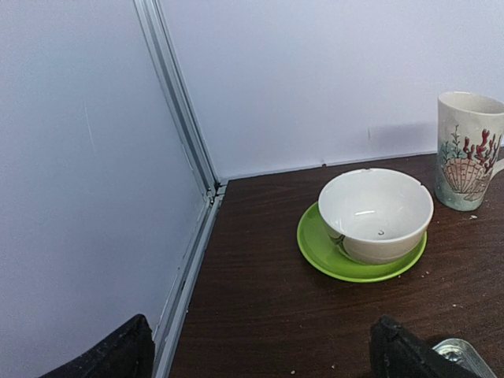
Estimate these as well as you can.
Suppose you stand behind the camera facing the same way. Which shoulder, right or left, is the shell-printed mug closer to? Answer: Right
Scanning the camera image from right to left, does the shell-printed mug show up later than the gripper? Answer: No
